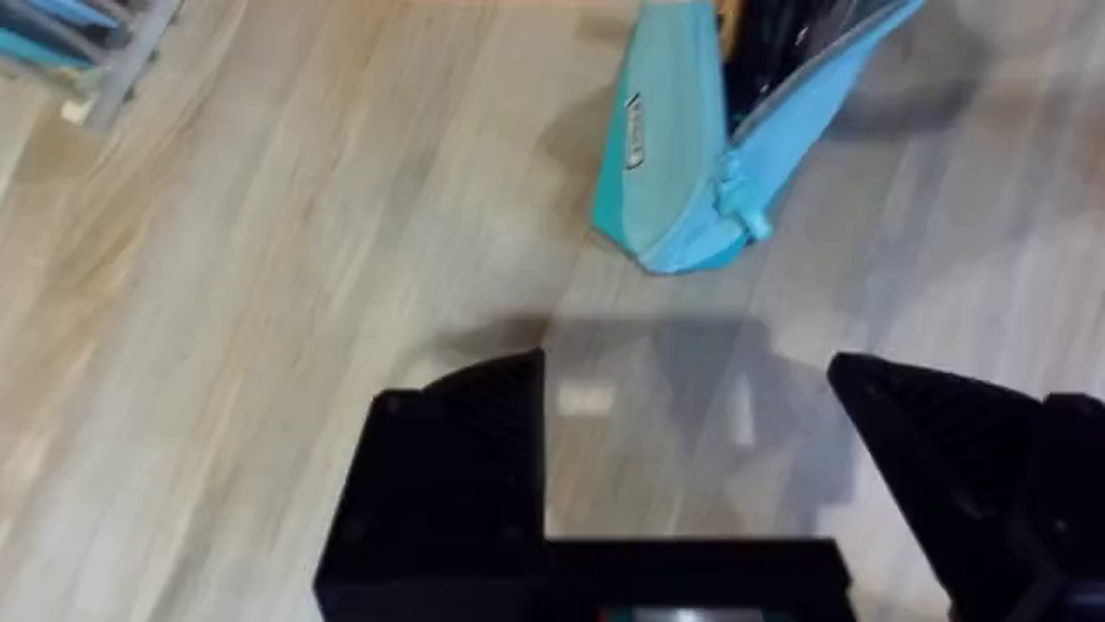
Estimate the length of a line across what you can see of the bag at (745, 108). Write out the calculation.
Physical span ≈ 9.4 cm
Endpoints: (634, 35), (807, 149)
Span in the image = √((807 - 634)² + (149 - 35)²) = 207 px
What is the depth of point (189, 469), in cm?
33.2
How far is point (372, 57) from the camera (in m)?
0.349
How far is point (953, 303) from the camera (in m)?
0.311
